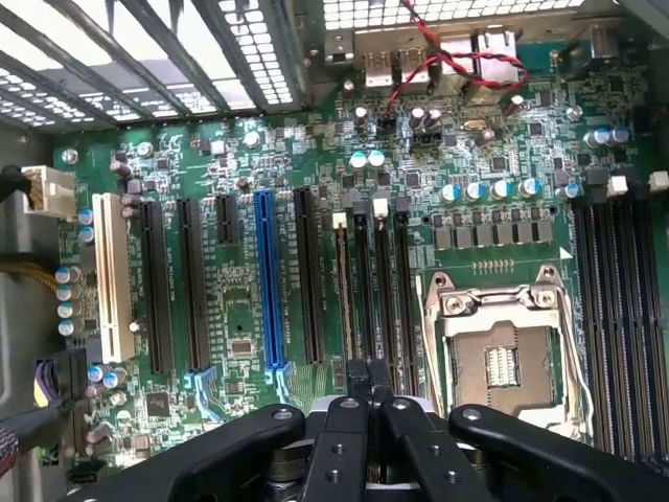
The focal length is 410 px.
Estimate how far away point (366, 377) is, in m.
0.14
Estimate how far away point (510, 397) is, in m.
0.21
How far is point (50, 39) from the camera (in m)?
0.14
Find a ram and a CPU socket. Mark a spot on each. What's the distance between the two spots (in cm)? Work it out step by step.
Ram: at (343, 282), depth ≈ 21.4 cm
CPU socket: at (501, 361), depth ≈ 21.1 cm
Difference in the image plane ≈ 9.1 cm
Depth difference = 21.4 - 21.1 = 0.3 cm
Distance = √(difference in the image plane² + depth difference²) = √(9.1² + 0.3²) = 9.1 cm
